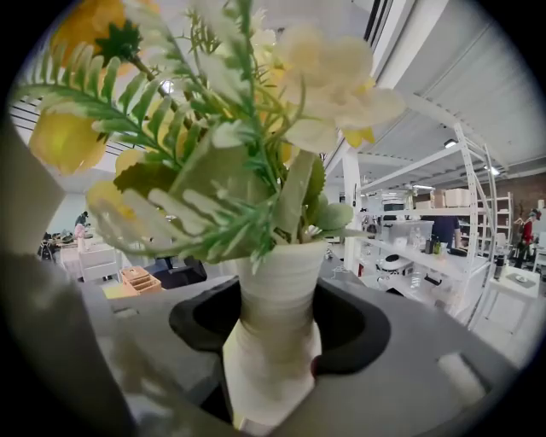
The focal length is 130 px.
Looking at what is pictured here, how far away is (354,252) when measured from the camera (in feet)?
7.410

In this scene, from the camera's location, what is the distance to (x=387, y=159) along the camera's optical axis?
2.576m

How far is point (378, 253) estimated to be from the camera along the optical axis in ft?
6.925

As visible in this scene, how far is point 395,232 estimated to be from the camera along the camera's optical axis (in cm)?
124.0

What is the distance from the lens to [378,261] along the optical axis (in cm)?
171.3

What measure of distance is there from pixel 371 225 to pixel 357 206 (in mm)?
564

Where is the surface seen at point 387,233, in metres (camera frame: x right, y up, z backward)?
(1.481, -0.231, -1.379)

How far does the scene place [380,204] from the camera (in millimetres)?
1443

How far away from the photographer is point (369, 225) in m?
1.747

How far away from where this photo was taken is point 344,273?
2237 millimetres

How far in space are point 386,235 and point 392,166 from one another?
261.9 centimetres

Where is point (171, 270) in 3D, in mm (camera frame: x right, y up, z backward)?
(-938, -501, -939)

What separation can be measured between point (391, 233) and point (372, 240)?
1.295ft
